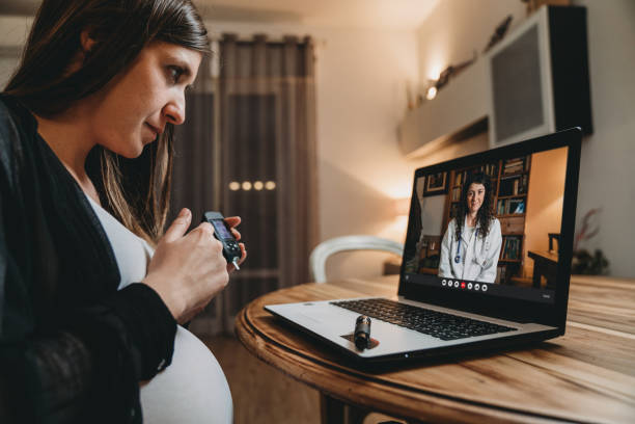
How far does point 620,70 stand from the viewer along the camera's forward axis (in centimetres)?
168

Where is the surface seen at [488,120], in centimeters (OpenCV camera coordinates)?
(109, -59, 240)

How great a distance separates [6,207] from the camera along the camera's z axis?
402 mm

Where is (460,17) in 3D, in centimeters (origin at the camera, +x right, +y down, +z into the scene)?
(116, -158, 305)

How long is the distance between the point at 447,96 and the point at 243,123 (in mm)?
1748

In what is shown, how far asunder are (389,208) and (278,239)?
1114 millimetres

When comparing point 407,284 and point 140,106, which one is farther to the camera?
point 407,284

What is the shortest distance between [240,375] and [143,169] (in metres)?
1.69

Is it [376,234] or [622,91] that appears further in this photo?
[376,234]

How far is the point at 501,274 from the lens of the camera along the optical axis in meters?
0.58

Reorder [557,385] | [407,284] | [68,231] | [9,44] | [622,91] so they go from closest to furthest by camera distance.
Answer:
[557,385]
[68,231]
[407,284]
[622,91]
[9,44]

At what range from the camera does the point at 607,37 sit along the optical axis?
173cm

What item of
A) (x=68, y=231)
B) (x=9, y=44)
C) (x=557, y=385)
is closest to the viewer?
(x=557, y=385)

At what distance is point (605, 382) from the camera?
365 millimetres

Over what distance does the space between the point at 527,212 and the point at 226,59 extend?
11.0 ft

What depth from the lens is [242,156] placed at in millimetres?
3359

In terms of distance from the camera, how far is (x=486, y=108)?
231cm

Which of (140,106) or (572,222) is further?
(140,106)

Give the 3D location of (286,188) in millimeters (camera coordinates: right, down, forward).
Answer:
(-275, -210, 3377)

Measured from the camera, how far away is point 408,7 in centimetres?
339

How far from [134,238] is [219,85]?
3.03 m

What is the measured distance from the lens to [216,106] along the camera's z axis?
3367 millimetres

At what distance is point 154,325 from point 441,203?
1.75 feet
